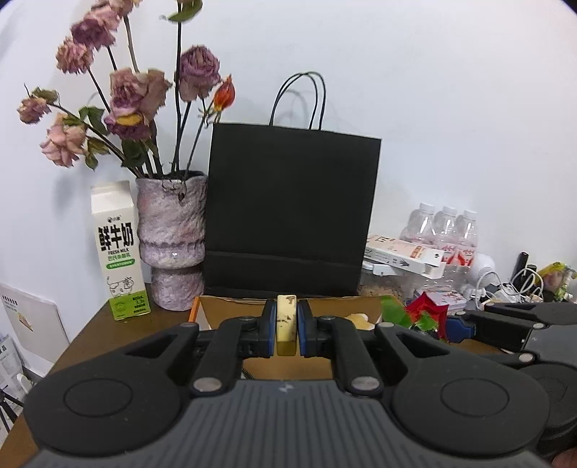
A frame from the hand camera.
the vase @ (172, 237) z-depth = 392mm.
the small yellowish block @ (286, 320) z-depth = 125mm.
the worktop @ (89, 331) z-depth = 350mm.
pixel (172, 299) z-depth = 443mm.
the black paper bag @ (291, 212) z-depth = 399mm.
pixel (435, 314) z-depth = 147mm.
